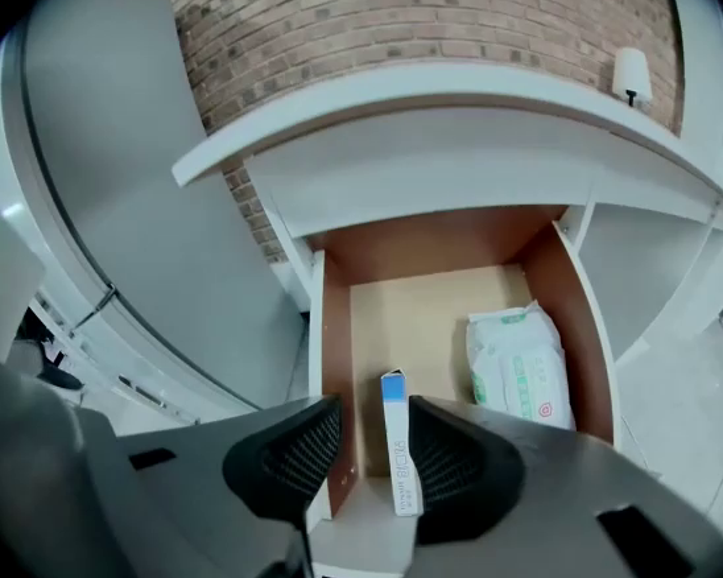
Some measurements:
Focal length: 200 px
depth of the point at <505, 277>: 26.6 centimeters
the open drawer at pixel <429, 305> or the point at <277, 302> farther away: the point at <277, 302>
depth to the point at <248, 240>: 72.0 centimeters
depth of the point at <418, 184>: 13.7 centimeters
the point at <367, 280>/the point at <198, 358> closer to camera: the point at <367, 280>
